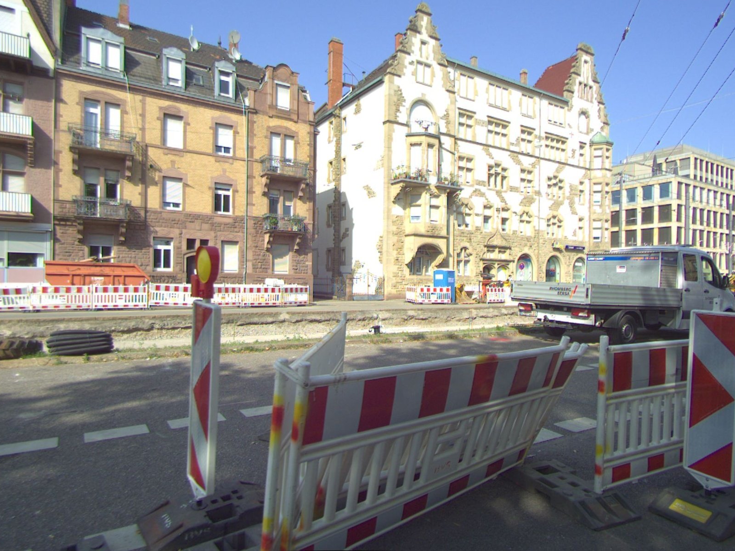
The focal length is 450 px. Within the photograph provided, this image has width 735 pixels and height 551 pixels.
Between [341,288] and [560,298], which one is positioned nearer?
[560,298]

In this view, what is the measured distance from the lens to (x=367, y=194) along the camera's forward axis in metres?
35.2

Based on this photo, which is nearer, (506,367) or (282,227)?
(506,367)

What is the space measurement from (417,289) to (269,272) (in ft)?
32.9

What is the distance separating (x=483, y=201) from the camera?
3951 centimetres

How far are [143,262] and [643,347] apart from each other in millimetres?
25626

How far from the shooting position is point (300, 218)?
1154 inches

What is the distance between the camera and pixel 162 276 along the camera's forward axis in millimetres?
24941

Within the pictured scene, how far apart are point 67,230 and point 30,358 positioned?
19660 mm

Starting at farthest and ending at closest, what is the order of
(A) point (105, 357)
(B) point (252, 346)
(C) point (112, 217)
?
(C) point (112, 217) → (B) point (252, 346) → (A) point (105, 357)

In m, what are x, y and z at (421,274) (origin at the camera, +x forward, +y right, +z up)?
(35.22, 4.11, 0.08)

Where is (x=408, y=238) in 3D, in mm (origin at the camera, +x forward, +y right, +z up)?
(33715, 2957, 2615)

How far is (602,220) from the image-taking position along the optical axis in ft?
158

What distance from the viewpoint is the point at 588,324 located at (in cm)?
1097

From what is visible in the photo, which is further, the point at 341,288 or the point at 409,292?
the point at 341,288

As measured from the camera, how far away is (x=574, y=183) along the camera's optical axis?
153 feet

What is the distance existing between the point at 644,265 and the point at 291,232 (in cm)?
2158

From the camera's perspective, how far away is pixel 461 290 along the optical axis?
3094 centimetres

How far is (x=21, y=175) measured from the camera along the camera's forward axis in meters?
21.5

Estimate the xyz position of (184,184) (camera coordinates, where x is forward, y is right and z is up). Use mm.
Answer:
(25768, -10616, 5066)

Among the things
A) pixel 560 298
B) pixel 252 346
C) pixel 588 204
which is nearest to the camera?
pixel 252 346

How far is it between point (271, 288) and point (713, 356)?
21477 mm

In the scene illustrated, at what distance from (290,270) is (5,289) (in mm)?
15309
